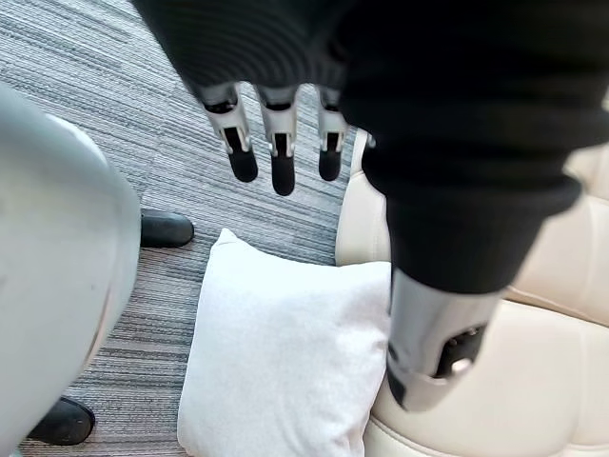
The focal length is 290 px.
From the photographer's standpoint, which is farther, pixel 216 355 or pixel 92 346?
pixel 216 355

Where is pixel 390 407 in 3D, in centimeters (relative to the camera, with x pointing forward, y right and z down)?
(36.1, 9.7, 21.3)

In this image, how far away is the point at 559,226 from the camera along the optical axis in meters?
0.409

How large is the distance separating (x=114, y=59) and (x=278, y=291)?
520 millimetres

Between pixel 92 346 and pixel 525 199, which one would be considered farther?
pixel 92 346

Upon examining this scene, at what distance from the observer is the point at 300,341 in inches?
14.14

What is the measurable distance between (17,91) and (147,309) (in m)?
0.409

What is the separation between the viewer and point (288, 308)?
1.223 feet

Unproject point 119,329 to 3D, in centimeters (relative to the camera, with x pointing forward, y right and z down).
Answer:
(49.6, -33.3, 16.0)

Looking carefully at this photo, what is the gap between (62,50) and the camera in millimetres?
487

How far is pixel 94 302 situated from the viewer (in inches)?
5.44

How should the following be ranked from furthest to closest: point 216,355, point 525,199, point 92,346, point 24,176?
point 216,355
point 92,346
point 24,176
point 525,199

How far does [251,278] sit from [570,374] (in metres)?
0.477

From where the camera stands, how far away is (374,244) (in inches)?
19.01

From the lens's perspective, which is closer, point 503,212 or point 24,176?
point 503,212

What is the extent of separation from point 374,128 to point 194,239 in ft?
1.821

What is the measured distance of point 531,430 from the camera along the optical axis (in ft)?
1.173

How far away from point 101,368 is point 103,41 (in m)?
0.572

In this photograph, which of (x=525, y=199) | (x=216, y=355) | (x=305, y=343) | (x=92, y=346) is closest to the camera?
(x=525, y=199)

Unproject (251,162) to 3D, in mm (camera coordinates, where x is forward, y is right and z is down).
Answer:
(171, -36, -44)

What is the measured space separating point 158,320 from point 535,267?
1.973 ft

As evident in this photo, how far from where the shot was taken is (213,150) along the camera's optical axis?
585 mm

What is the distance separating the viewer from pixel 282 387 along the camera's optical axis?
360mm
